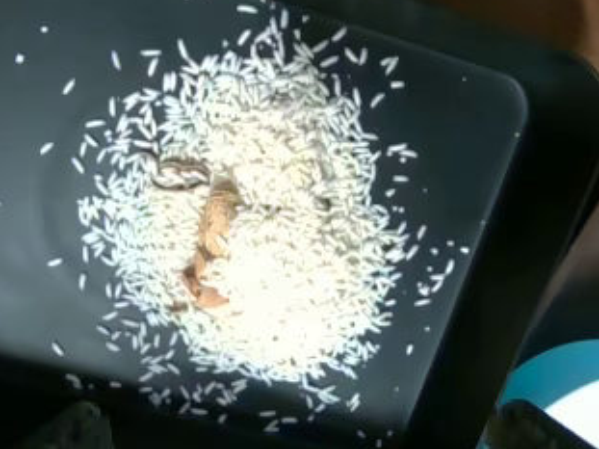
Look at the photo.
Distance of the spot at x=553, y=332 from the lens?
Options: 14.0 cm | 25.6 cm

25.6 cm

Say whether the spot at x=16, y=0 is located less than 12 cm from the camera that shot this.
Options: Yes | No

No

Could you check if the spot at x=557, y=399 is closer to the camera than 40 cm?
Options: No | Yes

Yes

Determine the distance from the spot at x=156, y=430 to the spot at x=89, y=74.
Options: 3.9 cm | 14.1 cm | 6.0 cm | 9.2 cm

14.1 cm

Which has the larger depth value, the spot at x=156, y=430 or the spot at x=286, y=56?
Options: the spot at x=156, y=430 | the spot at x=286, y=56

the spot at x=156, y=430

